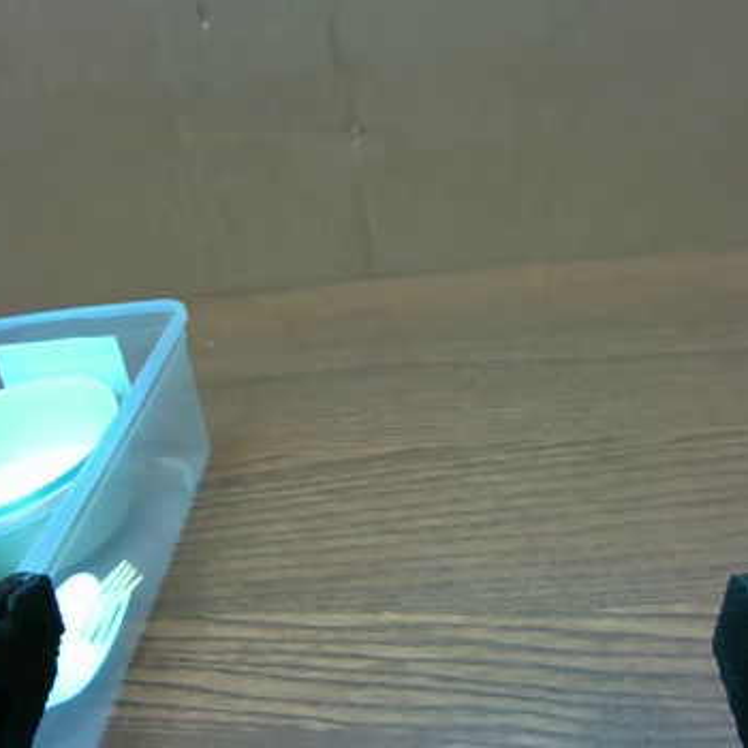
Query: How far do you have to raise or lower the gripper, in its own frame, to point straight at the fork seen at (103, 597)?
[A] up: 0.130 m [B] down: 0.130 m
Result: [B]
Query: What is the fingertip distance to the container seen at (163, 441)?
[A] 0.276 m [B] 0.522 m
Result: [A]
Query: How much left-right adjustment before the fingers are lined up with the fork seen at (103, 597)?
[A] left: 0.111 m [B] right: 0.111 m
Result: [A]
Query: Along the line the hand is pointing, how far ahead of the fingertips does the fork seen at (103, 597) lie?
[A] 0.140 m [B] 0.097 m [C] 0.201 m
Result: [A]
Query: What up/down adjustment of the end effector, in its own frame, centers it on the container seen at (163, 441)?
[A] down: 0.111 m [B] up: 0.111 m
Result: [A]
